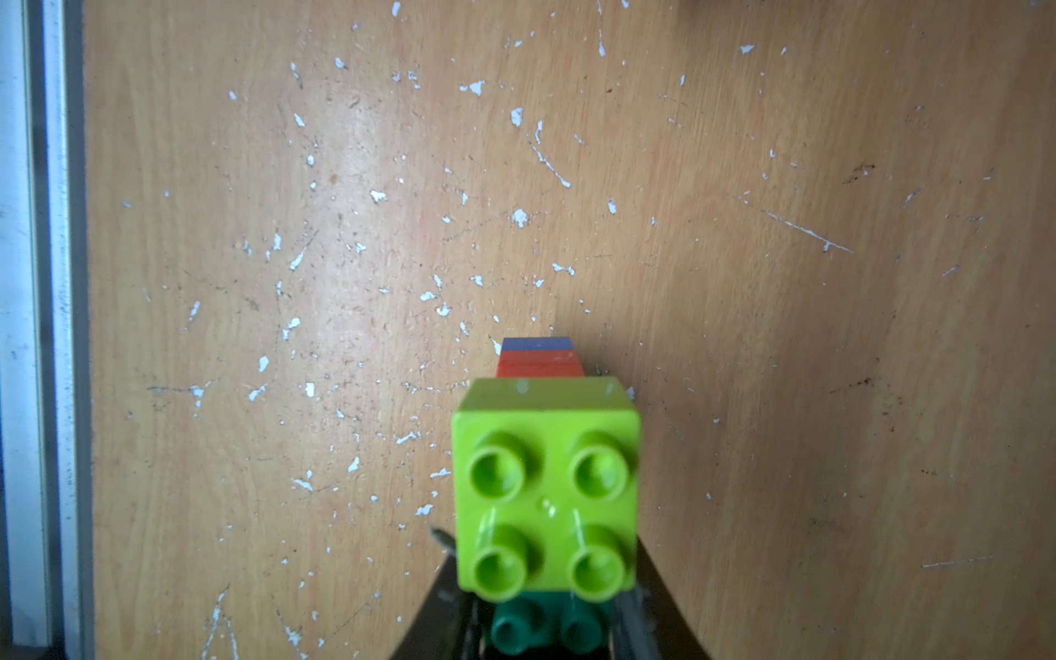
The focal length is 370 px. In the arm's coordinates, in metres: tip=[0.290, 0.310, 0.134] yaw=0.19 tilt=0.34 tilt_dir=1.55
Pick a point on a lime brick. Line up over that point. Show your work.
Lime brick: at (544, 436)
Going straight down, the gripper lands at: (521, 387)
Gap right in the image ≈ -0.001 m
Gap up in the image ≈ 0.038 m (measured in the arm's xy plane; from this camera angle, the point appears below the landing spot)
Image right, in the arm's axes = (cos(yaw), sin(yaw)) = (cos(0.19), sin(0.19)) = (0.982, 0.189)
Image up, in the arm's axes = (-sin(yaw), cos(yaw)) = (-0.189, 0.982)
Move = gap right * image right + gap up * image up = -0.001 * (0.982, 0.189) + 0.038 * (-0.189, 0.982) = (-0.008, 0.037) m
Goal = tip + move = (0.290, 0.310) + (-0.008, 0.037) = (0.282, 0.347) m
Distance to move = sqrt((-0.008)^2 + 0.037^2) = 0.038 m
Lined up before moving (within 0.02 m)? 0.038 >= 0.02, so no
